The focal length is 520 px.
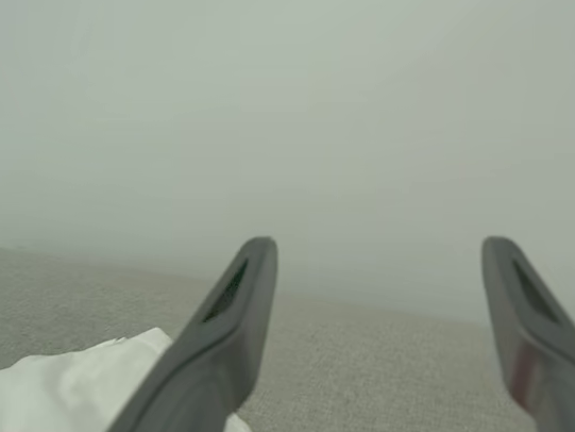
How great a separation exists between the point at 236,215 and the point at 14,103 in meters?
0.321

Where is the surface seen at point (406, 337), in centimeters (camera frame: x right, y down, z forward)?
(9.1, 9.3, 38.7)

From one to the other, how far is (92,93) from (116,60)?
0.184ft

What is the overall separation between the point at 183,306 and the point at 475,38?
35.9 centimetres

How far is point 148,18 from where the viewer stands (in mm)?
597

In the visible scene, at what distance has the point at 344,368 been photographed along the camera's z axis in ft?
1.138

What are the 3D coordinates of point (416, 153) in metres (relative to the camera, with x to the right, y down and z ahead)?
(0.135, -0.066, 0.533)

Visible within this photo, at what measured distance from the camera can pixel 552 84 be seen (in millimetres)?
458

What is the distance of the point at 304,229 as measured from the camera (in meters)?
0.617

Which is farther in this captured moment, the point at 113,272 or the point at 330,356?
the point at 113,272

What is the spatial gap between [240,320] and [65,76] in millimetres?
659

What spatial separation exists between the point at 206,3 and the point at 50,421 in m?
0.450

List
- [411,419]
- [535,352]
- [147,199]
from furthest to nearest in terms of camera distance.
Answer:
1. [147,199]
2. [411,419]
3. [535,352]

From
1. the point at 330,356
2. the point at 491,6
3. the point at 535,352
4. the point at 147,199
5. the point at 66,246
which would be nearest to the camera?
the point at 535,352

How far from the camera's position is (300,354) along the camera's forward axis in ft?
1.202

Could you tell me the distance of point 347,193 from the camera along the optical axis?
1.901ft

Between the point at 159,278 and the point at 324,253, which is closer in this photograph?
the point at 159,278

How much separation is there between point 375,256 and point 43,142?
1.486ft

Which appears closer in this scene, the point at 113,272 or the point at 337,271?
the point at 113,272

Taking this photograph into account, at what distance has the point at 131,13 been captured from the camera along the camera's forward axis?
0.602 meters

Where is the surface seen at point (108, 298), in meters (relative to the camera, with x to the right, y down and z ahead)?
(-0.148, 0.069, 0.462)

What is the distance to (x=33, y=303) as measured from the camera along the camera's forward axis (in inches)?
17.91

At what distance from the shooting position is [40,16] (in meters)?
0.649
